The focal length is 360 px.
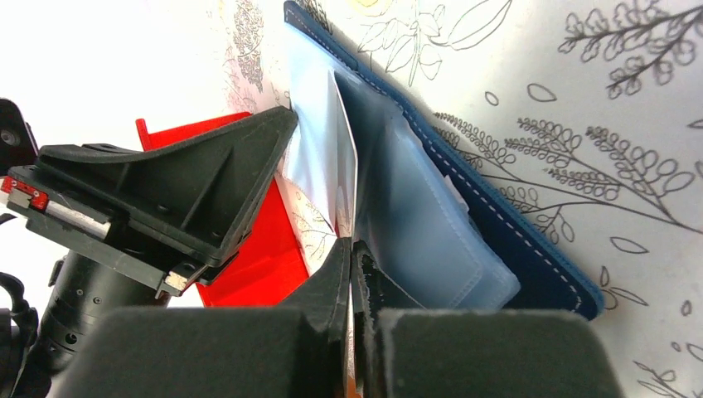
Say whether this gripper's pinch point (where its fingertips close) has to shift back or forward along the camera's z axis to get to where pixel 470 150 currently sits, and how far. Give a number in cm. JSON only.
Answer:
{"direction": "back", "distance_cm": 4.7}

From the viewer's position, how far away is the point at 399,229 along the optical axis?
13.1 cm

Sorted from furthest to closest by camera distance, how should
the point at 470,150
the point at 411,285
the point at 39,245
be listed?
1. the point at 39,245
2. the point at 411,285
3. the point at 470,150

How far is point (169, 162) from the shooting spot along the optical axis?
0.180 meters

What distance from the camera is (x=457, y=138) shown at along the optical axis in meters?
0.105

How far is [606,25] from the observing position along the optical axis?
6.5cm

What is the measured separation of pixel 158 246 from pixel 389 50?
0.487ft

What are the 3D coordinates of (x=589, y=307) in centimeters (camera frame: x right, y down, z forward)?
(5.5, 2.5, 8.4)

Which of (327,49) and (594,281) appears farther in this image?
(327,49)

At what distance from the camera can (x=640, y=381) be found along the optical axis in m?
0.081

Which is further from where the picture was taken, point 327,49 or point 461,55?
point 327,49

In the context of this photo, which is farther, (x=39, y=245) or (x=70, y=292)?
(x=39, y=245)

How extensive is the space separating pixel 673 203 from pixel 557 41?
1.50 inches

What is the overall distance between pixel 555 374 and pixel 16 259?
0.790 meters

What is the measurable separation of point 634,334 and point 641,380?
1.2cm

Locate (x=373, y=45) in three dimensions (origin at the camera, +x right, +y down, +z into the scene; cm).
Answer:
(0.6, -5.5, 12.3)

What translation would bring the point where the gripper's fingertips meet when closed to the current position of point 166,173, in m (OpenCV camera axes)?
(-0.095, -0.033, 0.031)

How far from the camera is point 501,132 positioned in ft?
0.300

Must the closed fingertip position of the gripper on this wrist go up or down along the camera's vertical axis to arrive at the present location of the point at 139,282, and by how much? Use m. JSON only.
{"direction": "down", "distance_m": 0.022}

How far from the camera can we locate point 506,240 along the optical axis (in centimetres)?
9.6

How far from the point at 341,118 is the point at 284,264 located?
0.520 feet

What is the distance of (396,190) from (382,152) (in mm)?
15

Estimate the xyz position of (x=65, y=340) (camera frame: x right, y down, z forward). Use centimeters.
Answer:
(-14.8, 7.0, 18.1)

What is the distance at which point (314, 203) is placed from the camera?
205 mm

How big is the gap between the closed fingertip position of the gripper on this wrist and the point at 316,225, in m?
0.087

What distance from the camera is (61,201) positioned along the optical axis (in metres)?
0.161

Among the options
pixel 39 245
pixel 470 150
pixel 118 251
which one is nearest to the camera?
pixel 470 150
